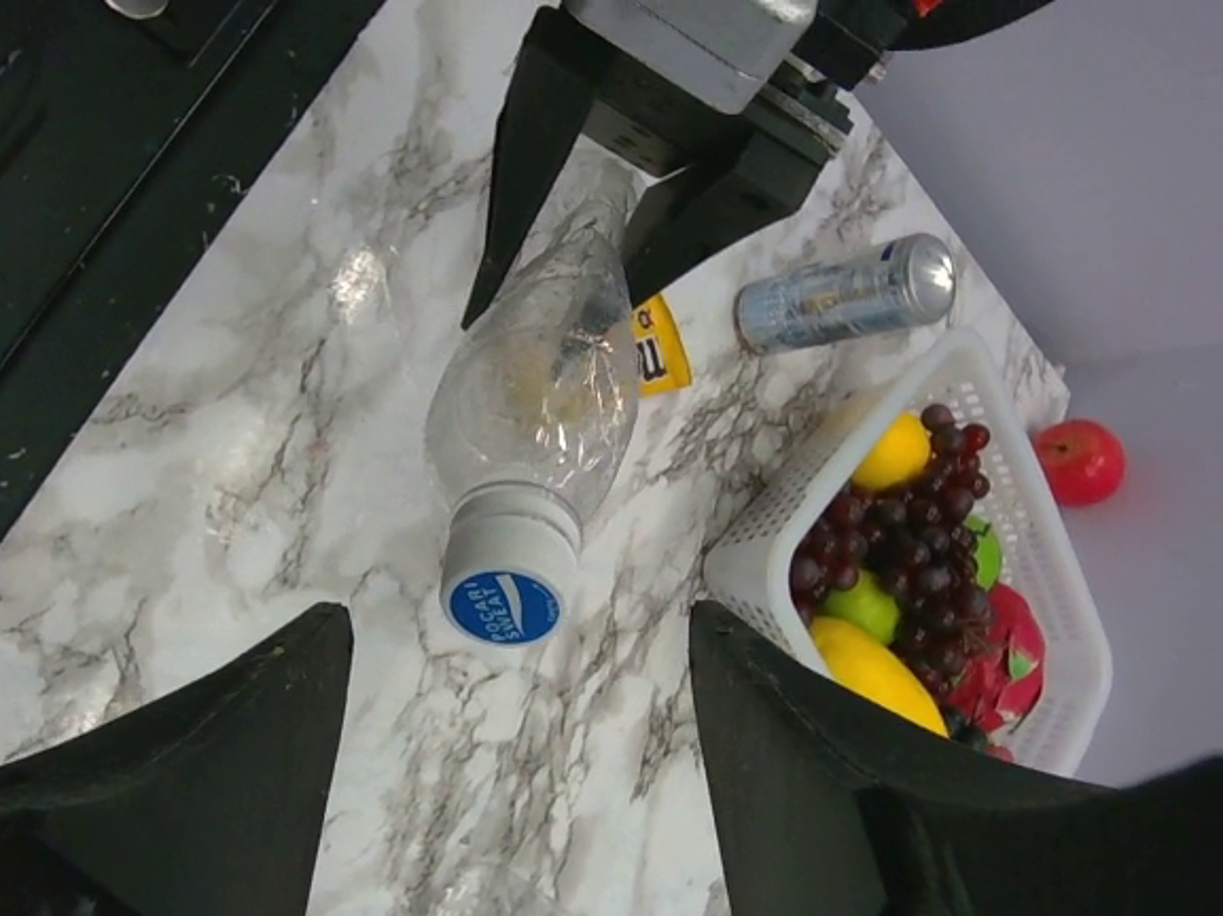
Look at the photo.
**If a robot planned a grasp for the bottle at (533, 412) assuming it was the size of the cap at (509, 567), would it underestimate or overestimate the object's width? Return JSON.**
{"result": "underestimate"}

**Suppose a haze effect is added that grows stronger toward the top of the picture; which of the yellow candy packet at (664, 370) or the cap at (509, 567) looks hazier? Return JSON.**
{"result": "the yellow candy packet"}

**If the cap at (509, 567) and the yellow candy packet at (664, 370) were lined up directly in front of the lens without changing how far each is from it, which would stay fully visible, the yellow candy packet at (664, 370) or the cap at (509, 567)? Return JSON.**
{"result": "the cap"}

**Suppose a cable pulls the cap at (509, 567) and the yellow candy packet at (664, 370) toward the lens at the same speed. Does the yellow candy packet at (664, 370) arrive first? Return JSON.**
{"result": "no"}

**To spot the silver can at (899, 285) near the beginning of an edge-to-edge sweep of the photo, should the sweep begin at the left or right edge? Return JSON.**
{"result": "right"}

